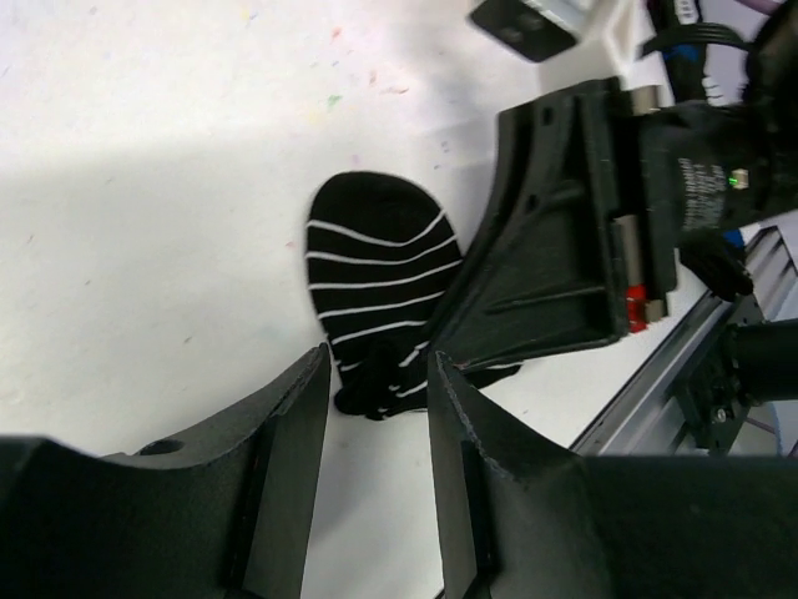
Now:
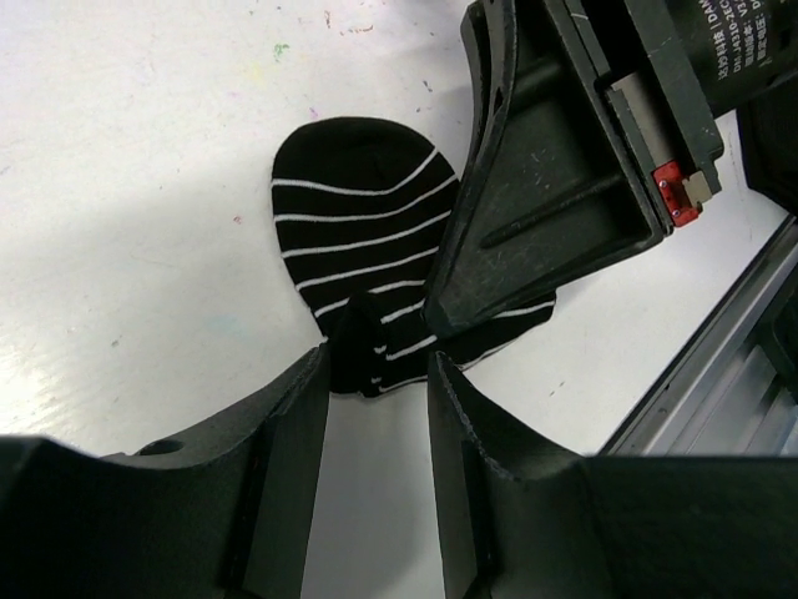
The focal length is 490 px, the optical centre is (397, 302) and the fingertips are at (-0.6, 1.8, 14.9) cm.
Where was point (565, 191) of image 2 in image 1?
[558, 284]
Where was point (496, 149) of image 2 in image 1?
[519, 241]
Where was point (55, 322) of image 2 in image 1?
[138, 318]
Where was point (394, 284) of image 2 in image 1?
[399, 323]
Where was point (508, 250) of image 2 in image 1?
[504, 319]
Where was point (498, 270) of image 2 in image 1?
[493, 332]
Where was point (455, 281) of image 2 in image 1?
[458, 335]
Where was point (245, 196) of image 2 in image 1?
[295, 224]
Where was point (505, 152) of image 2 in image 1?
[523, 244]
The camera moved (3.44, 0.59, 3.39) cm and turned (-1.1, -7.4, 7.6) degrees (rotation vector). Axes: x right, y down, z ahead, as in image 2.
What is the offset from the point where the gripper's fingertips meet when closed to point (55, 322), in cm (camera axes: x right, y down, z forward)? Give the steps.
Match in image 1: (138, 318)
Lens distortion: small
Corrected for the turn = (138, 318) rotated by (1.1, 7.4, -7.6) degrees = (218, 336)
Parallax in x = 218 - 55 = 163 px
Pixels from centre = 218 - 397 = -179 px
Depth = (focal length * move right - pixels from centre * move ahead) / parallax = (490 * 3.44 - (-179) * 3.39) / 163 = (1685.6 - (-606.81)) / 163 = 2292.41 / 163 = 14.1 cm
Right of the camera ~ -10.0 cm
Down from the camera ~ 0.6 cm
Offset = (right, down, depth) - fingertips = (-10.0, 0.6, 14.1) - (-0.6, 1.8, 14.9) = (-9.4, -1.2, -0.8) cm
Would the fingertips close on that exact spot? no
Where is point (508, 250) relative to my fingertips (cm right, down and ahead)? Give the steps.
Match in image 1: (504, 319)
Lens distortion: small
Corrected for the turn = (504, 319) rotated by (1.1, 7.4, -7.6) degrees = (573, 291)
Parallax in x = 573 - 508 = 65 px
Pixels from centre = 573 - 397 = 176 px
Depth = (focal length * move right - pixels from centre * move ahead) / parallax = (490 * 3.44 - 176 * 3.39) / 65 = (1685.6 - 596.64) / 65 = 1088.96 / 65 = 16.8 cm
Right of the camera = (x - centre x) * depth / focal length = (508 - 397) * 16.8 / 490 = 3.8 cm
Down from the camera = (y - centre y) * depth / focal length = (250 - 302) * 16.8 / 490 = -1.8 cm
Offset = (right, down, depth) - fingertips = (3.8, -1.8, 16.8) - (-0.6, 1.8, 14.9) = (4.4, -3.6, 1.9) cm
Would the fingertips close on that exact spot? no
